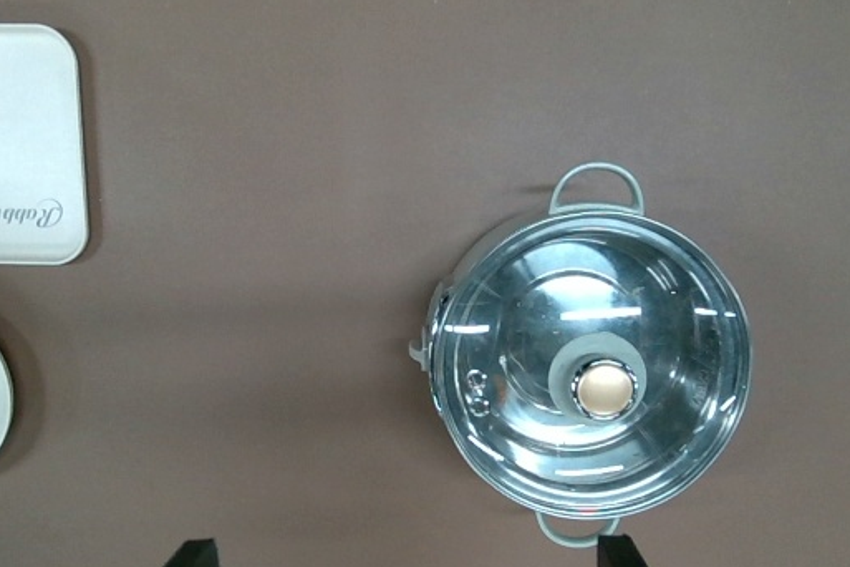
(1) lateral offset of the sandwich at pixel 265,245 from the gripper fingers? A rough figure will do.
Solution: I don't see the sandwich anywhere in the frame.
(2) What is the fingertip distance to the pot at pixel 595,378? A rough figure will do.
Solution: 30 cm away.
